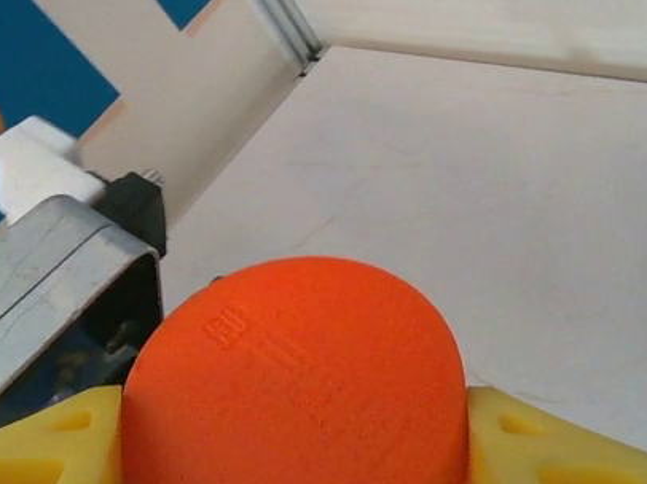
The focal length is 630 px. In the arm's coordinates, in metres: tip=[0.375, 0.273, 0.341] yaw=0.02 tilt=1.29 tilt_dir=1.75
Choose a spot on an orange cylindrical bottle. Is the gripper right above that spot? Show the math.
Orange cylindrical bottle: at (295, 409)
Going straight down, the gripper lands at: (299, 427)
Error right in the picture ≈ 0.005 m
Error up in the picture ≈ -0.002 m
Picture right, in the arm's axes = (cos(yaw), sin(yaw)) = (cos(0.02), sin(0.02)) = (1.000, 0.020)
Picture up, in the arm's axes = (-sin(yaw), cos(yaw)) = (-0.020, 1.000)
Move = error right · picture right + error up · picture up = 0.005 · (1.000, 0.020) + (-0.002) · (-0.020, 1.000) = (0.005, -0.002) m
New position = tip + move = (0.375, 0.273) + (0.005, -0.002) = (0.380, 0.271) m
Distance to move = √(0.005² + (-0.002)²) = 0.005 m
Lined up (within 0.02 m)? 0.005 < 0.02, so yes
